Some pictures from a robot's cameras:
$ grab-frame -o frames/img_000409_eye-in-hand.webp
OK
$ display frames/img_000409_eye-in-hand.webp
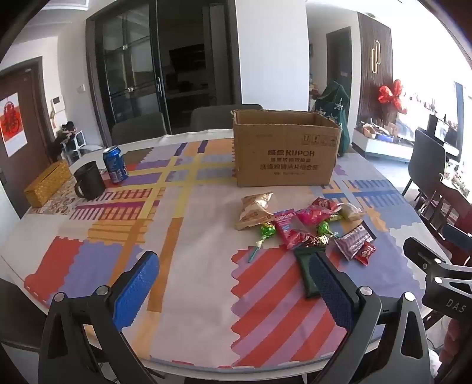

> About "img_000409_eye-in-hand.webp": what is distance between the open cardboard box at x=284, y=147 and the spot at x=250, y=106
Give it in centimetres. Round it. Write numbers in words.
Fifty-eight centimetres.
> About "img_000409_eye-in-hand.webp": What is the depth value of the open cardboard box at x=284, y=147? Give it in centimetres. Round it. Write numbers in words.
Thirty-four centimetres.
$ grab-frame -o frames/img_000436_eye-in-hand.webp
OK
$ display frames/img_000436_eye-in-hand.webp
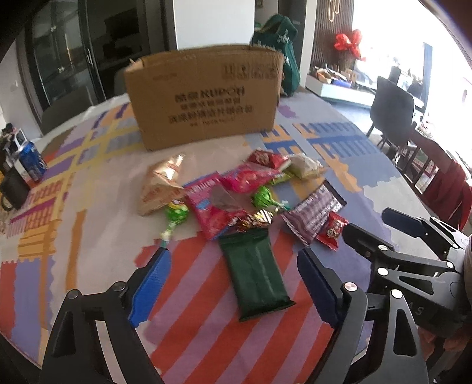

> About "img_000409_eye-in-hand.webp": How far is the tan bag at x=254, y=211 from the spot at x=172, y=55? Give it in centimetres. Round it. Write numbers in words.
Three hundred eighty-one centimetres.
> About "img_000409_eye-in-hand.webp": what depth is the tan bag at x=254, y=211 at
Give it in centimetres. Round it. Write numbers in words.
Thirty-one centimetres.
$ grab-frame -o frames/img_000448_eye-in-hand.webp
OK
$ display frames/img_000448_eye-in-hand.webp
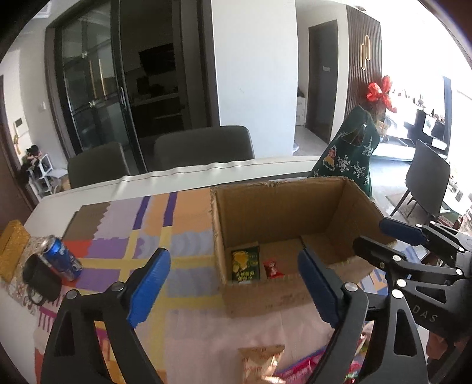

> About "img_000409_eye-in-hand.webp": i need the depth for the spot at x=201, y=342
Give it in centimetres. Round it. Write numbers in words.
Seventeen centimetres.
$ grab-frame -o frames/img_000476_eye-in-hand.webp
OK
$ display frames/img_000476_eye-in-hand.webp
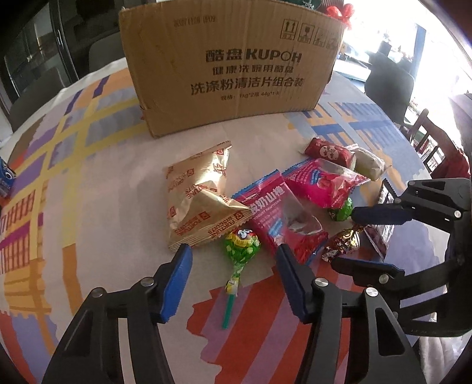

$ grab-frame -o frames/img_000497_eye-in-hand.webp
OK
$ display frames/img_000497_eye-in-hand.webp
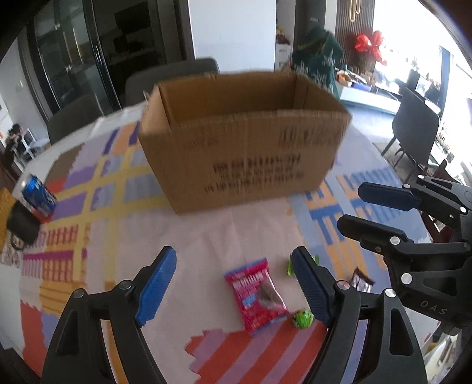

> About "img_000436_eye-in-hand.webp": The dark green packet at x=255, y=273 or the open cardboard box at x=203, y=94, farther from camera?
The open cardboard box.
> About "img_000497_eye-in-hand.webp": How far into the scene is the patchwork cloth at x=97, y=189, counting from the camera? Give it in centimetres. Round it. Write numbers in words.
Thirty centimetres.
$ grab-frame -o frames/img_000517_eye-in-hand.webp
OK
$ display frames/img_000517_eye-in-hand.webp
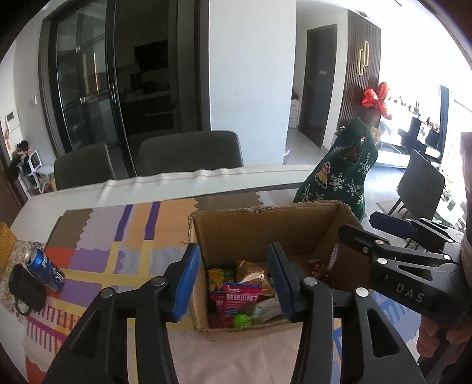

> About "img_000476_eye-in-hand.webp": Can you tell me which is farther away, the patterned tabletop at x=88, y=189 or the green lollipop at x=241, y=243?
The patterned tabletop.
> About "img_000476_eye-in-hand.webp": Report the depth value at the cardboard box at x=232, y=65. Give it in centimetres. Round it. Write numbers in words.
Thirteen centimetres.
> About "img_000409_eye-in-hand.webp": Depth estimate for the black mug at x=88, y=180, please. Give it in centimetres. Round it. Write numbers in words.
Thirty-nine centimetres.
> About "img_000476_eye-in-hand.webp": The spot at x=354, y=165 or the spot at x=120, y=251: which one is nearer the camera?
The spot at x=120, y=251.
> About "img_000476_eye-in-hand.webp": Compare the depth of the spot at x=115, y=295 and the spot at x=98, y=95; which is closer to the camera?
The spot at x=115, y=295.
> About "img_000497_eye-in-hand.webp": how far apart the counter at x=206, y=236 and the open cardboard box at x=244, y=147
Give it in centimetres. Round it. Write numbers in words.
Thirteen centimetres.
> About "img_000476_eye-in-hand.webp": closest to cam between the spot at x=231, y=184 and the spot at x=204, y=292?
The spot at x=204, y=292.
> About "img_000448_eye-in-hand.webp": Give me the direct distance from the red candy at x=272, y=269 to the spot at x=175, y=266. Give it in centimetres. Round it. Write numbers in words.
Eighteen centimetres.
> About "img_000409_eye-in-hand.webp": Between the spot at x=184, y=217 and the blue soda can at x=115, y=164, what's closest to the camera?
The spot at x=184, y=217.
